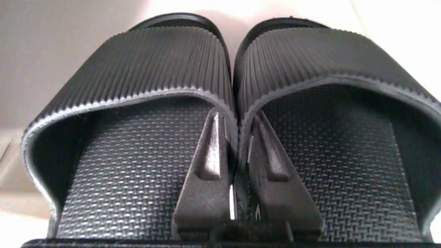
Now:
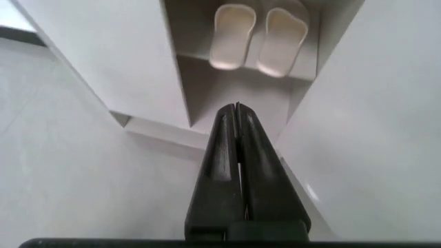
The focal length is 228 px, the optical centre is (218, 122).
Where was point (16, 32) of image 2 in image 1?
out of view
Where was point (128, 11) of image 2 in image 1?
out of view
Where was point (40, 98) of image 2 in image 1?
out of view
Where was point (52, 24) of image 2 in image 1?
out of view
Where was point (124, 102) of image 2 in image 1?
out of view
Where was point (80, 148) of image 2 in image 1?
out of view
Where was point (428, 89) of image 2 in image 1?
out of view
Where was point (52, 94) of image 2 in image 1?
out of view
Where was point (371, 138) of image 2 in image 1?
out of view
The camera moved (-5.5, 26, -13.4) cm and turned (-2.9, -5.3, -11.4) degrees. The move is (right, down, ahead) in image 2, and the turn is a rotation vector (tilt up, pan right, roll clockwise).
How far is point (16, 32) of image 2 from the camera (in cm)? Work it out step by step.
Same point in image 1: out of view, so can't triangulate
Depth ≈ 102.7 cm
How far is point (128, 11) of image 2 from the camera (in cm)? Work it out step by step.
Same point in image 1: out of view, so can't triangulate
Depth ≈ 36.8 cm
